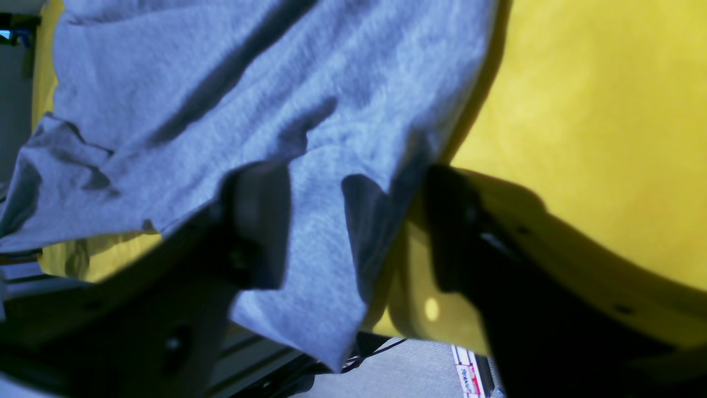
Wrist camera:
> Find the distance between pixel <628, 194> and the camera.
8.6 cm.
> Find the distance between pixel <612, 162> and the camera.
8.7 cm.
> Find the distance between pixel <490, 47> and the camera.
10.5 cm.
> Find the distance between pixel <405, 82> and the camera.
11.0 cm.
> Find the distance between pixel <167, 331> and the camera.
6.3 cm.
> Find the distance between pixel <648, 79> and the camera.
8.1 cm.
